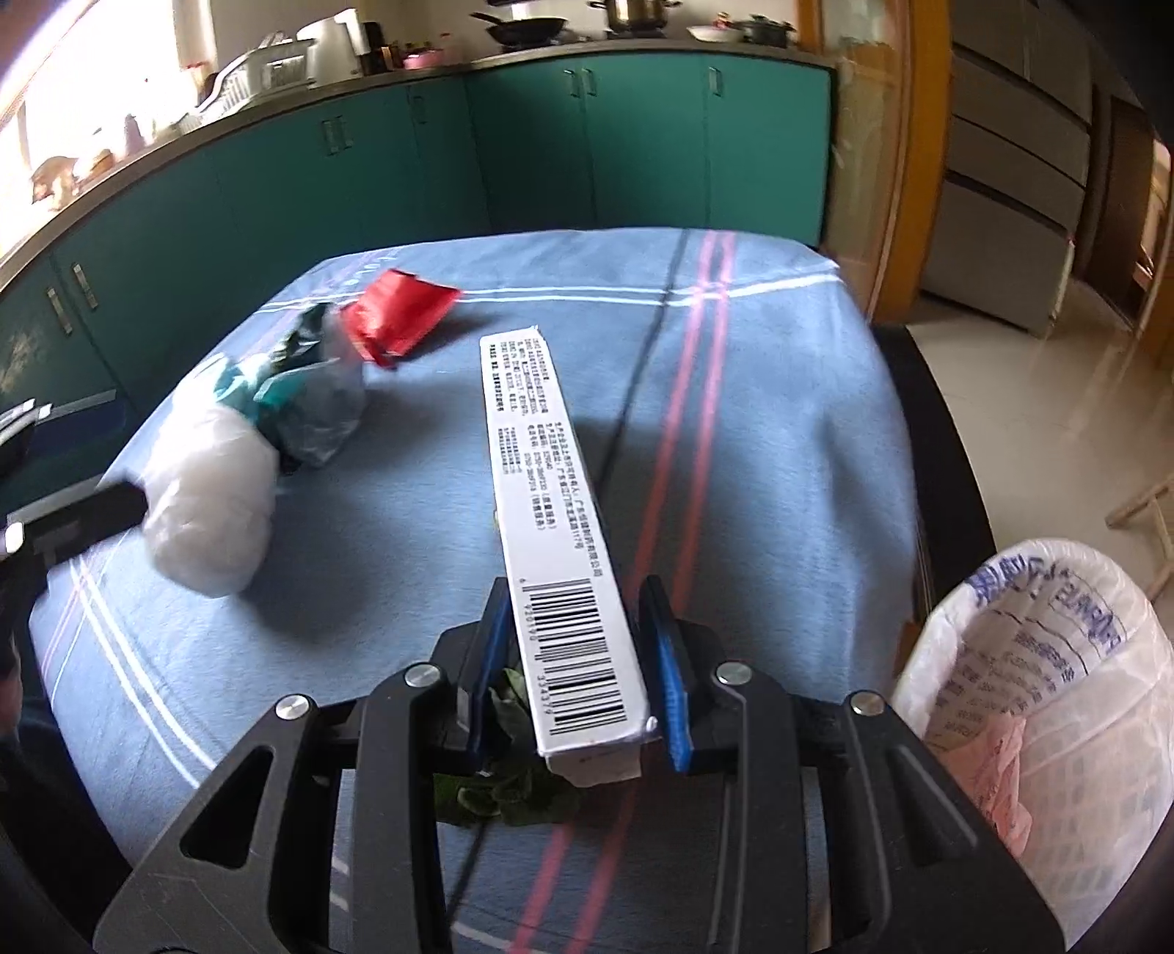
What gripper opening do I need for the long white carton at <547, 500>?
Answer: roughly 2.3 cm
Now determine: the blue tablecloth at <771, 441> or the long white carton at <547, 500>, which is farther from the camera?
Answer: the blue tablecloth
